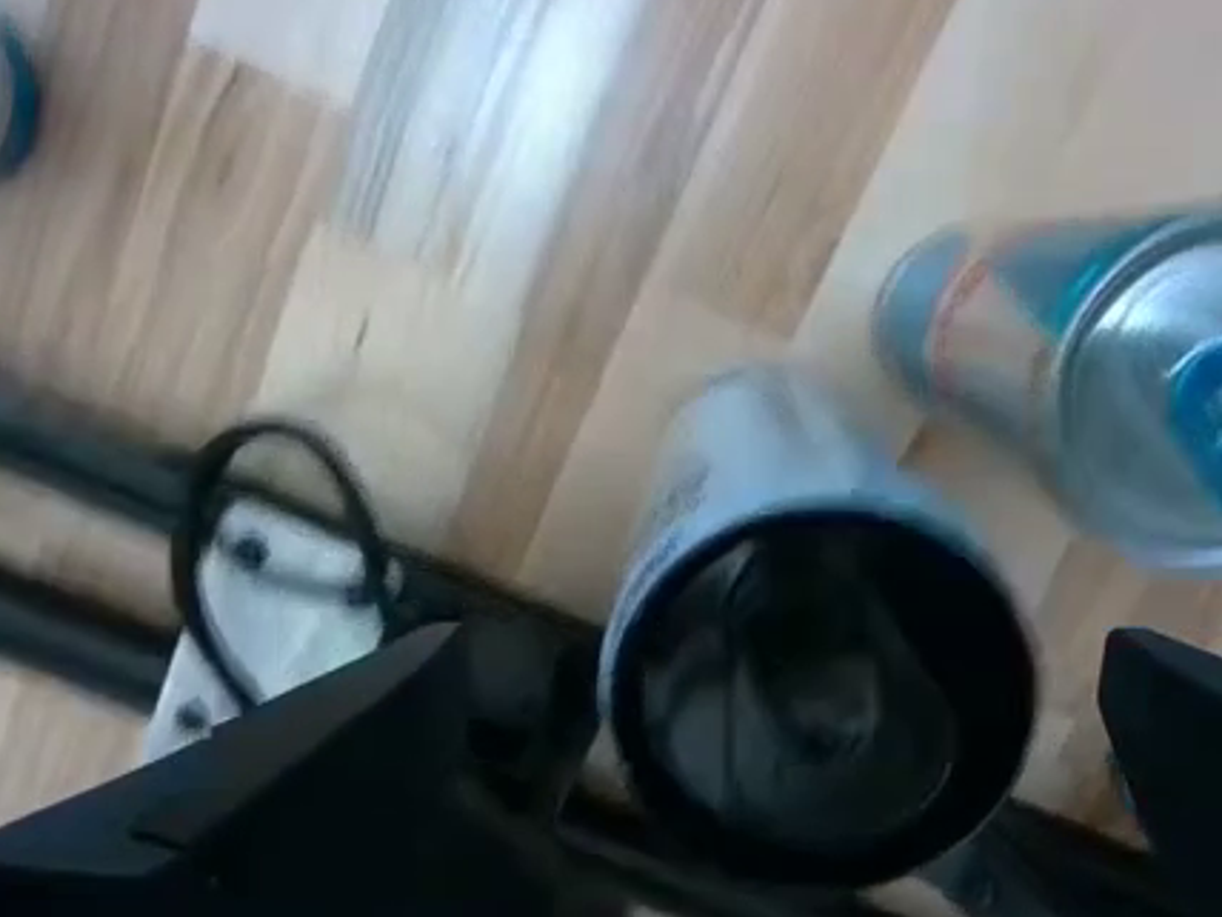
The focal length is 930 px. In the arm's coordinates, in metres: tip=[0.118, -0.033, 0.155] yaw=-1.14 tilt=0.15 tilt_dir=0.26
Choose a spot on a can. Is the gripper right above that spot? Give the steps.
Can: at (1177, 347)
Going straight down, the gripper lands at: (723, 463)
Gap right in the image ≈ 0.055 m
Gap up in the image ≈ 0.036 m
Image right, in the arm's axes = (cos(yaw), sin(yaw)) = (cos(-1.14), sin(-1.14)) = (0.418, -0.909)
Image up, in the arm's axes = (-sin(yaw), cos(yaw)) = (0.909, 0.418)
Move = gap right × image right + gap up × image up = 0.055 × (0.418, -0.909) + 0.036 × (0.909, 0.418) = (0.056, -0.035) m
Goal = tip + move = (0.118, -0.033) + (0.056, -0.035) = (0.174, -0.068) m
Length of the move = √(0.056² + (-0.035)²) = 0.066 m
Lined up (within 0.02 m)? 0.066 ≥ 0.02, so no
